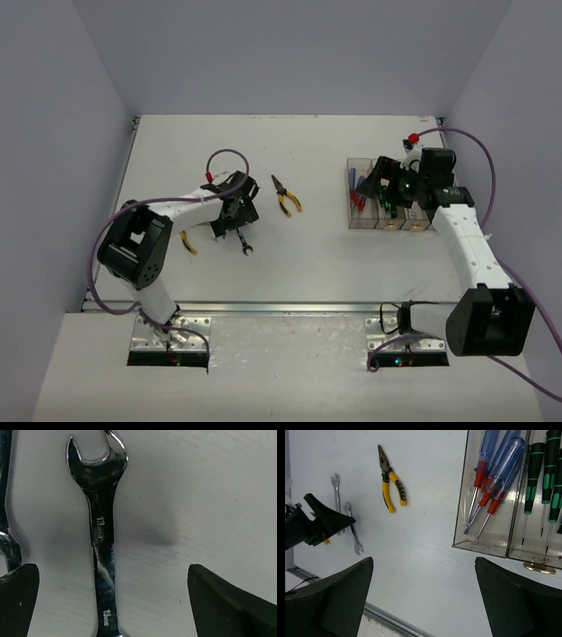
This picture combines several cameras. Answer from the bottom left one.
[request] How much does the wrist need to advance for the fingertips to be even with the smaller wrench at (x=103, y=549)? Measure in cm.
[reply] Approx. 1.3 centimetres
